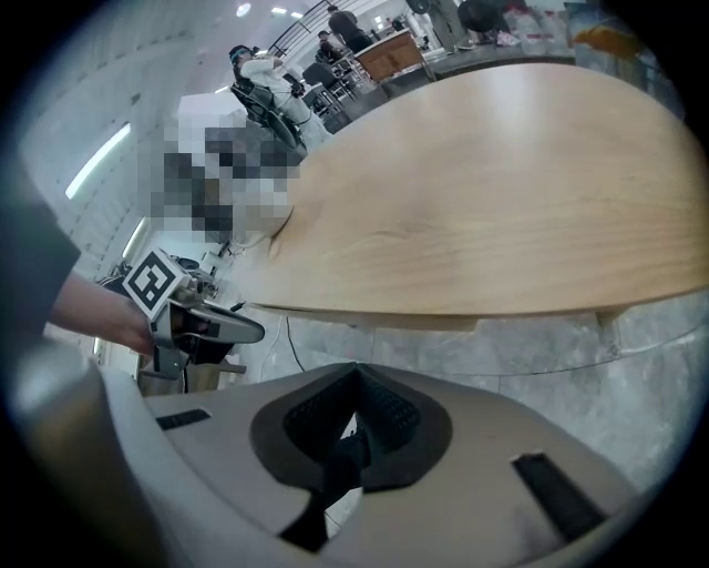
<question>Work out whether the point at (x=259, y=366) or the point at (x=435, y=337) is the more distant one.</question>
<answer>the point at (x=259, y=366)</answer>
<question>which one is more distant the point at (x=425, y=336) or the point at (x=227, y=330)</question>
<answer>the point at (x=425, y=336)</answer>
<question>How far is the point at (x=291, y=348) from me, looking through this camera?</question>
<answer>88.2 centimeters</answer>
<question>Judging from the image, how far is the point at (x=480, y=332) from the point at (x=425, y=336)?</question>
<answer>17.0 centimeters</answer>
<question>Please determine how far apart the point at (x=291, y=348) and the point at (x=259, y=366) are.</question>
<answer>40.6 centimeters</answer>
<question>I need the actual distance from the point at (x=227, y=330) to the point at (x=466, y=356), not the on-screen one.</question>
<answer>57.0 centimeters</answer>
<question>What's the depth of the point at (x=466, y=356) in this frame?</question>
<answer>40.7 centimeters</answer>
